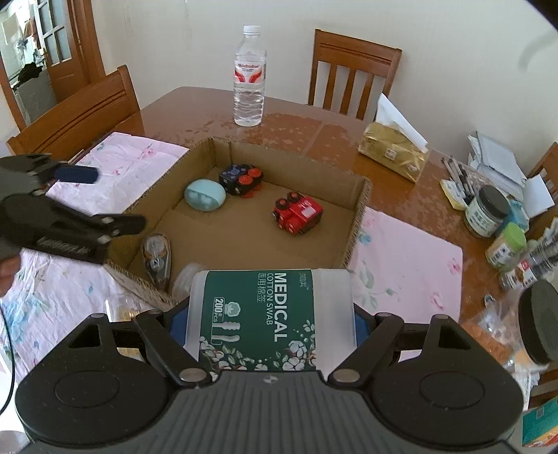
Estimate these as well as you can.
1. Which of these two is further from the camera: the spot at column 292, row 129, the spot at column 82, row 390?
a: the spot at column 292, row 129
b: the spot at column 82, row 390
a
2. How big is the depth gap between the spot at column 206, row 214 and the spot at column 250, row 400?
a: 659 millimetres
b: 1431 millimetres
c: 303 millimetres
c
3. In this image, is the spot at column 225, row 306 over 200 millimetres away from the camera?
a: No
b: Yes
a
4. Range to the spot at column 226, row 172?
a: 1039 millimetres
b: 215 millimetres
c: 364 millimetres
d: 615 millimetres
c
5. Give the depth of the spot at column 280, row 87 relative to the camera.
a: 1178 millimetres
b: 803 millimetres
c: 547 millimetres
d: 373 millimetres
a
